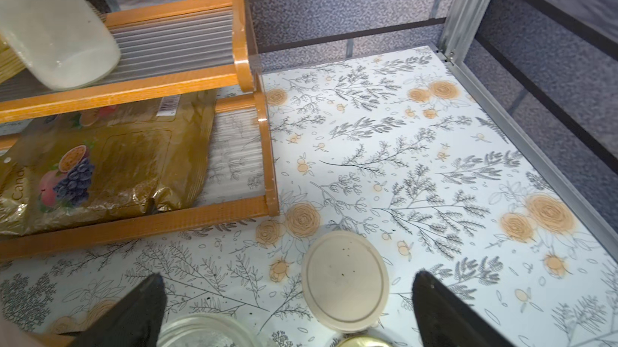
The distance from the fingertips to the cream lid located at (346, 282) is 0.161 m.
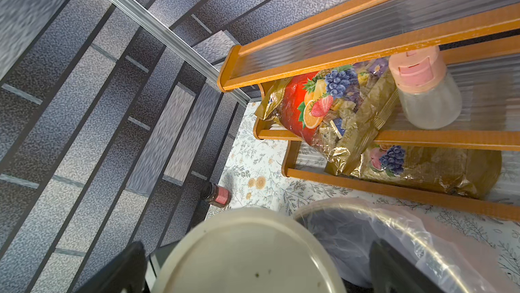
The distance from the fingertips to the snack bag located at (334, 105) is 0.319 m.
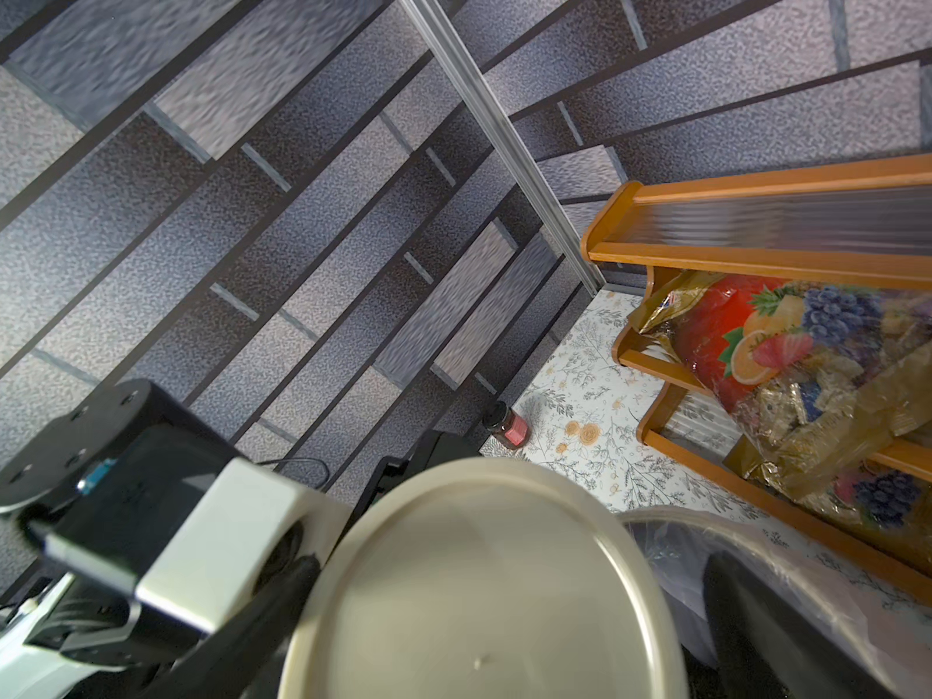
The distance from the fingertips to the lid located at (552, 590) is 0.011 m.
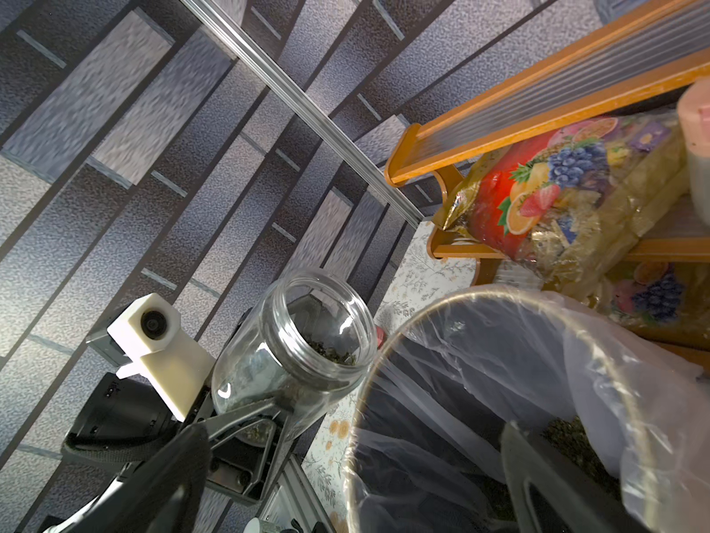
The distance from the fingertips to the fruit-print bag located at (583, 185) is 0.343 m.
